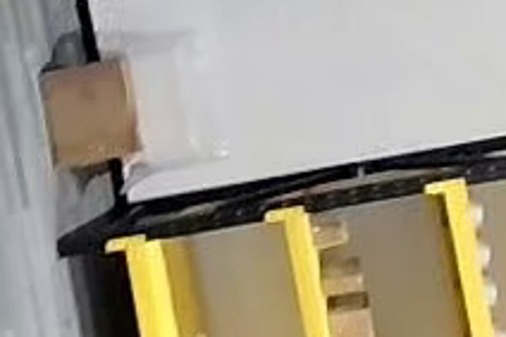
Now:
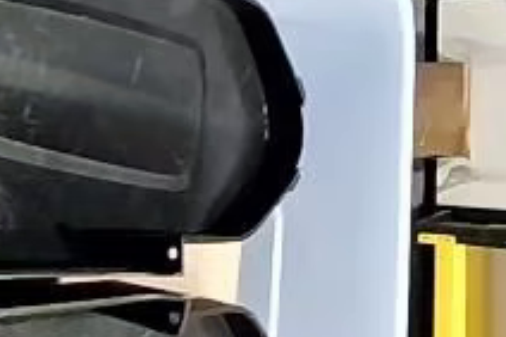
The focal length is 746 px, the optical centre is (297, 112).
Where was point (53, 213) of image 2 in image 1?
out of view
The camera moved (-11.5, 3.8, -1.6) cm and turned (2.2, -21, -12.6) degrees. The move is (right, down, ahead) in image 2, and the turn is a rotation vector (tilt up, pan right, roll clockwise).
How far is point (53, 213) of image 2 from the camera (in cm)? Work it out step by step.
Same point in image 1: out of view, so can't triangulate
Depth by eye ≈ 33.0 cm
